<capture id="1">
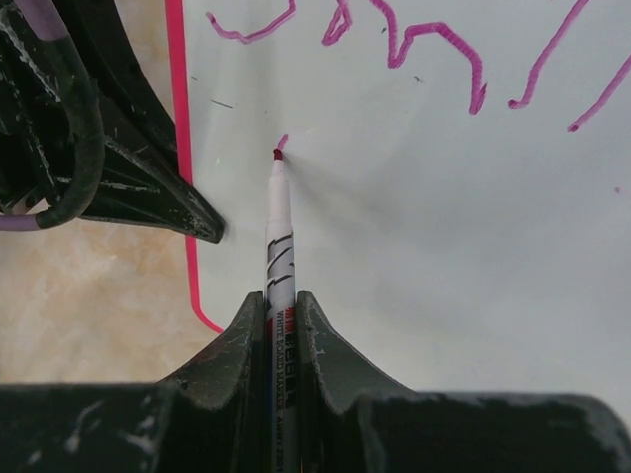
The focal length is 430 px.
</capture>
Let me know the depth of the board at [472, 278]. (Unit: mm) 190
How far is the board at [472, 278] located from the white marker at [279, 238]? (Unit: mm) 93
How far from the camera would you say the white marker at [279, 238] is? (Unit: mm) 145
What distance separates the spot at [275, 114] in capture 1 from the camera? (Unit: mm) 160
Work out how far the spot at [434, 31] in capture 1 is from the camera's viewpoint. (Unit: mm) 126
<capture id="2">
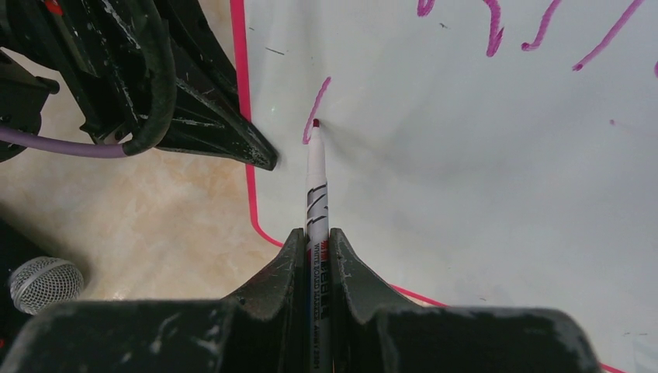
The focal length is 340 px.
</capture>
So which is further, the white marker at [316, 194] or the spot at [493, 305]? spot at [493, 305]
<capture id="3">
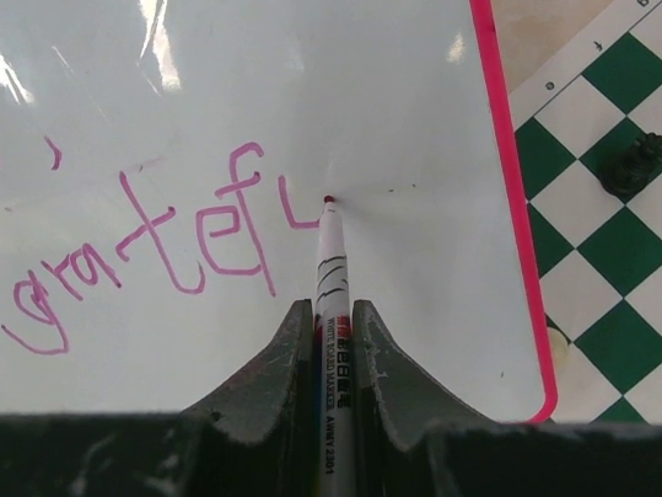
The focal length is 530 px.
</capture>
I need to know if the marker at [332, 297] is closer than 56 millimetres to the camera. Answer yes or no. no
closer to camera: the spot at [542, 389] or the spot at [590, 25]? spot at [542, 389]
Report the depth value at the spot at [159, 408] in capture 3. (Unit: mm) 273
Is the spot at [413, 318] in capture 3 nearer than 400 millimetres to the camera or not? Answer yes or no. yes
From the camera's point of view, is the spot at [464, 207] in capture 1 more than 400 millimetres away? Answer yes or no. no
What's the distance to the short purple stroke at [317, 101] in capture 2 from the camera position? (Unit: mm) 165
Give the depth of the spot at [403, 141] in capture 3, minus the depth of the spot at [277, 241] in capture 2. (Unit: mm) -98
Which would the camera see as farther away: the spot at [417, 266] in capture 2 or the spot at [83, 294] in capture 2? spot at [83, 294] in capture 2
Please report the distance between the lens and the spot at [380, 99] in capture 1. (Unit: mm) 145
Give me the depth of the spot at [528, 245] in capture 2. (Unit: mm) 190
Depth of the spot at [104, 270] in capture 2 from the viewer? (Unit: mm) 332
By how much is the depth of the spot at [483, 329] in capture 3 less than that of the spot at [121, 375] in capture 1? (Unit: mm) 87
